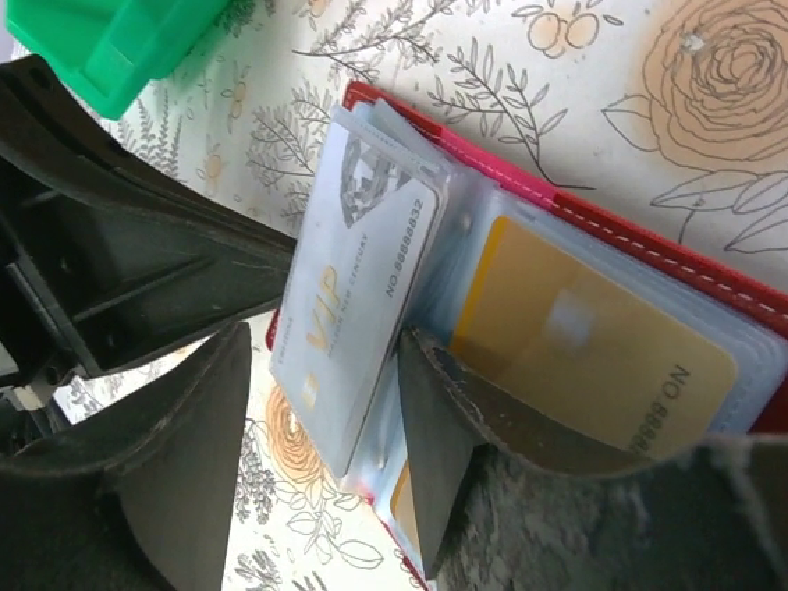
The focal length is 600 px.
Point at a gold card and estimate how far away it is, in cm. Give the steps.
Position in the image: (577, 346)
Opposite edges: (472, 282), (707, 426)
Apparent size = √((707 − 472)² + (426 − 282)²) = 276 px
Actual size ≈ 5.1 cm
Depth = focal length × actual size / apparent size = 600 × 5.1 / 276 = 11.1 cm
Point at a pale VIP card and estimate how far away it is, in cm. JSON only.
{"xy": [371, 211], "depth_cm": 15.4}
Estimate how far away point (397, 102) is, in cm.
18.9
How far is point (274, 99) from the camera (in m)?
0.244
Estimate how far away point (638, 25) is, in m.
0.133
